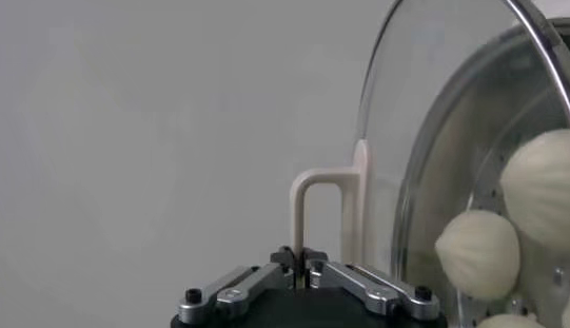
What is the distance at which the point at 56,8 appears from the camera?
0.56m

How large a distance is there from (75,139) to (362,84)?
478 mm

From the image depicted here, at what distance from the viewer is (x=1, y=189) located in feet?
1.86

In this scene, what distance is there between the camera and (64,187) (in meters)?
0.57

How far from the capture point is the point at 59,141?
56.7cm

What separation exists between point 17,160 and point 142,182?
21.6 centimetres

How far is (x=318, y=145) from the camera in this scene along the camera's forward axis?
0.56 meters

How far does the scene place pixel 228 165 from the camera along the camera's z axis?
1.852 feet

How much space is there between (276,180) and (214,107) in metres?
0.16

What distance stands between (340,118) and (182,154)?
0.26 metres

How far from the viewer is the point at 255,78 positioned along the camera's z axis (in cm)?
56.1

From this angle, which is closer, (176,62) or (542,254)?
(542,254)

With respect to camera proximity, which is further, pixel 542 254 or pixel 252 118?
pixel 252 118

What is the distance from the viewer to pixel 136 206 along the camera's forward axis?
56.8 centimetres

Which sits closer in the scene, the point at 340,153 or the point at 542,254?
the point at 542,254

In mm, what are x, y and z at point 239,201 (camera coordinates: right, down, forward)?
(-74, 62, 565)

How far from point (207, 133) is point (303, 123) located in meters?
0.16

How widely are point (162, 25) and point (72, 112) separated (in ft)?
0.68

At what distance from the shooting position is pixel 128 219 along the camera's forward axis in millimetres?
569

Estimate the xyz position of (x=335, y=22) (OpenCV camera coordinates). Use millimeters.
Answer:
(80, -223, 554)

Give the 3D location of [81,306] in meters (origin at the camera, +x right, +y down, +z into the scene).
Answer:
(-0.347, 0.242, 0.572)
